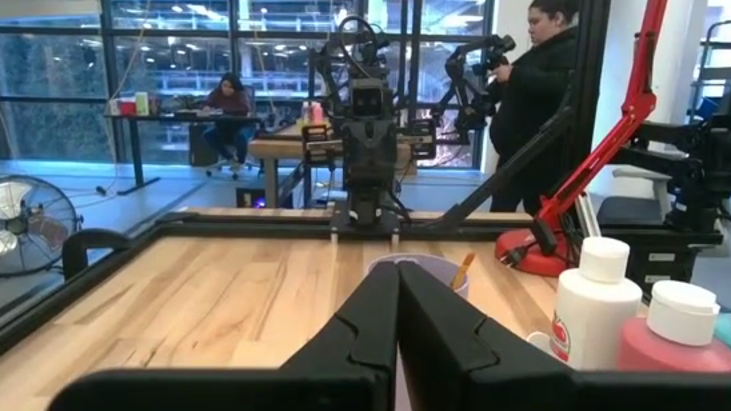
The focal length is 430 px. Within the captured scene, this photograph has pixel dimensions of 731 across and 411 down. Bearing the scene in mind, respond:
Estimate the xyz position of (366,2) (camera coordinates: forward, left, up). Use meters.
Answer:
(4.451, -0.006, 2.119)

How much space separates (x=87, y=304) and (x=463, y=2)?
4.87 meters

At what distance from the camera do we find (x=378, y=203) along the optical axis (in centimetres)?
76.9

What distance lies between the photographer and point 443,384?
70 millimetres

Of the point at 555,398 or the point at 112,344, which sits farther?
the point at 112,344

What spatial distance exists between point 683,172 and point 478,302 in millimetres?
528

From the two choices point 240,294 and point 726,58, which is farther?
point 726,58

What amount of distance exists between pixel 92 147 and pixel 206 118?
1.55 metres

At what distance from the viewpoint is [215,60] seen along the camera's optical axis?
459.5 cm

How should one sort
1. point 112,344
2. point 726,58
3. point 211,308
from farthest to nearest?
point 726,58 > point 211,308 > point 112,344

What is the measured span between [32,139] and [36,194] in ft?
9.58

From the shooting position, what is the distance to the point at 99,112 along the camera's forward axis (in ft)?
15.37

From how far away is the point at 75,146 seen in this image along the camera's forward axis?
476.9cm

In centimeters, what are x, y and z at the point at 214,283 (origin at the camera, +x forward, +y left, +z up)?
(59.8, 21.0, -10.8)

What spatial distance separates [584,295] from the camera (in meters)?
0.28

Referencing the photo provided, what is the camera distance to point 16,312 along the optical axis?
472 mm

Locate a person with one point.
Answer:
(548, 75)

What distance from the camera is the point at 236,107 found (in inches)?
170.95
